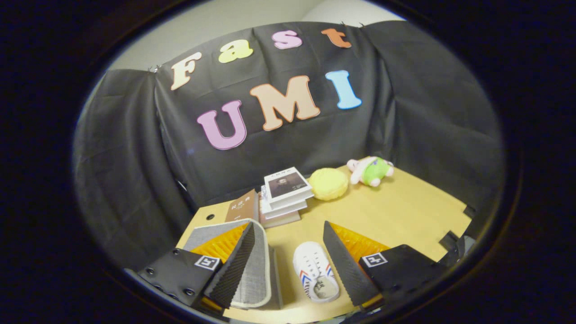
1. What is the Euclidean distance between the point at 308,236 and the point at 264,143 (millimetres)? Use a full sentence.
A straight line from the point at 308,236 to the point at 264,143 would be 691 mm long.
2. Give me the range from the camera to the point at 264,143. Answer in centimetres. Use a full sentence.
From the viewpoint of this photo, the point at 264,143 is 92.1 cm away.
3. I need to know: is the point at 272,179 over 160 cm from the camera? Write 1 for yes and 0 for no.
0
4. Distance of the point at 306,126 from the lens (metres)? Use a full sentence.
The distance between the lens and the point at 306,126 is 0.894 m.
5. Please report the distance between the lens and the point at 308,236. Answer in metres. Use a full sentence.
The distance from the camera to the point at 308,236 is 0.437 m.
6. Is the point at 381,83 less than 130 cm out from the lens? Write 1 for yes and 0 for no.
1
